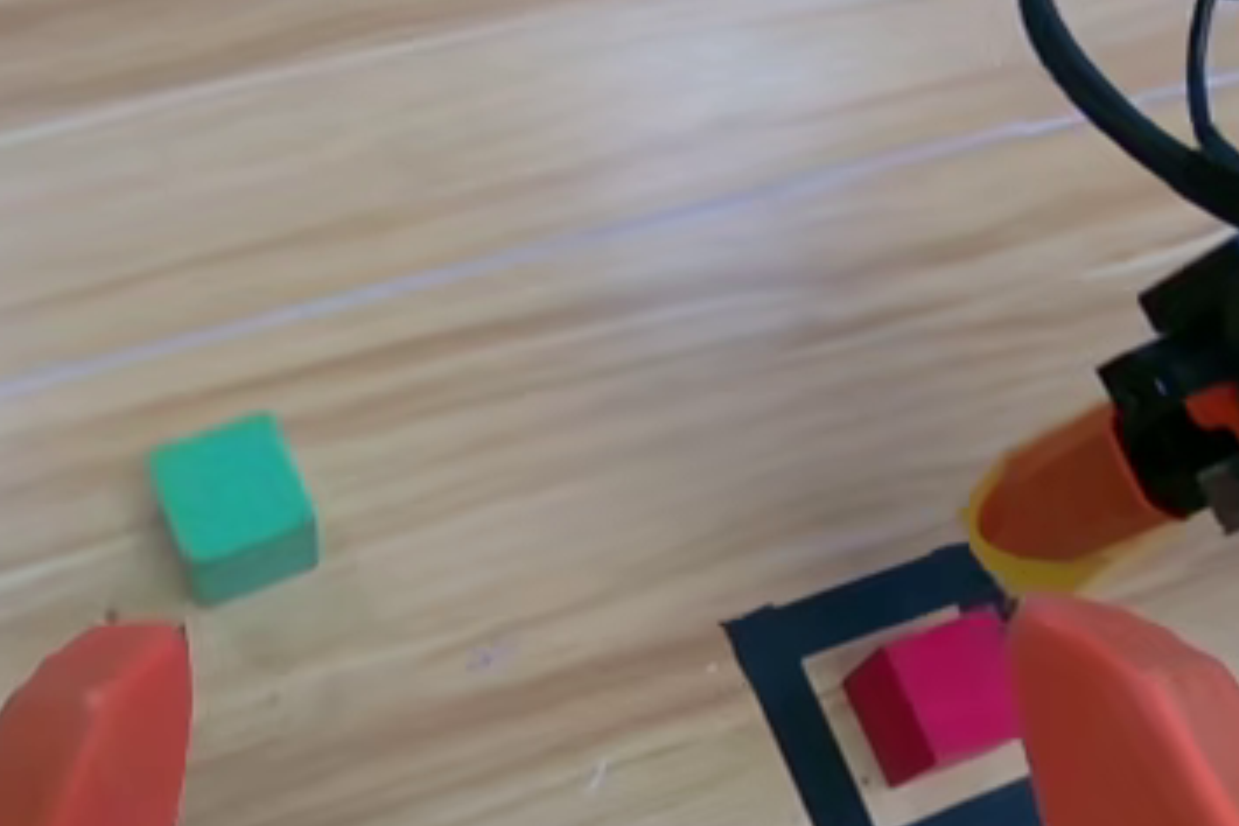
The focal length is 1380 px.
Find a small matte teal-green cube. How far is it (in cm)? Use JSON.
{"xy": [229, 491], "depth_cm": 41.5}
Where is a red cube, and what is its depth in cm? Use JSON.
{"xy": [929, 694], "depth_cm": 41.5}
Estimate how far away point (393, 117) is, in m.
0.517
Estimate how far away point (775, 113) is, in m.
0.539
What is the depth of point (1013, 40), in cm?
56.6
